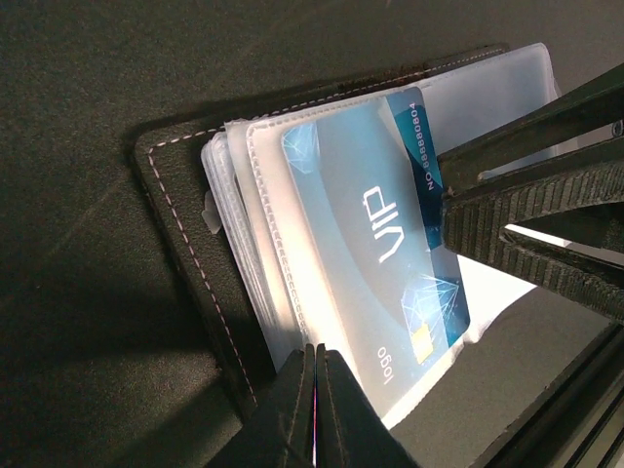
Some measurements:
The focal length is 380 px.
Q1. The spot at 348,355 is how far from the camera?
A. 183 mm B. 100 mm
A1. B

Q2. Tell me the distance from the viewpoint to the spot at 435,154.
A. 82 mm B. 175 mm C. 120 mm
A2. C

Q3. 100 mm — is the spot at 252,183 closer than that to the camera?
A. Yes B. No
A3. A

